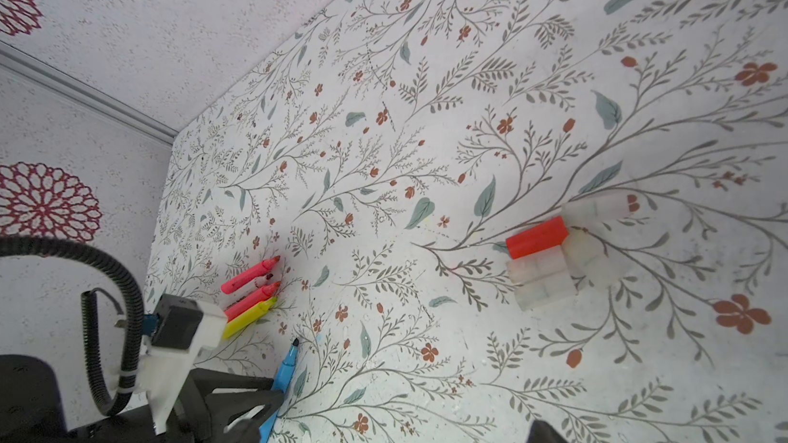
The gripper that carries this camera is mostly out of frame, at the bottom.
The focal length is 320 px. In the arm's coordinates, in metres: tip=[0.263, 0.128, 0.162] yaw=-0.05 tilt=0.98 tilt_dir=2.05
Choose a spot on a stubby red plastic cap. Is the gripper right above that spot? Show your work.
Stubby red plastic cap: at (536, 238)
Going straight down, the gripper lands at: (529, 402)
Gap right in the picture ≈ 0.022 m
Gap up in the picture ≈ 0.096 m
Picture right, in the arm's axes = (cos(yaw), sin(yaw)) = (cos(-0.05), sin(-0.05)) = (0.999, -0.050)
Picture up, in the arm's axes = (-sin(yaw), cos(yaw)) = (0.050, 0.999)
Move = gap right × picture right + gap up × picture up = 0.022 × (0.999, -0.050) + 0.096 × (0.050, 0.999) = (0.027, 0.095) m
Target = tip + move = (0.263, 0.128) + (0.027, 0.095) = (0.290, 0.223) m
Length of the move = √(0.027² + 0.095²) = 0.099 m
Lined up (within 0.02 m)? 0.099 ≥ 0.02, so no
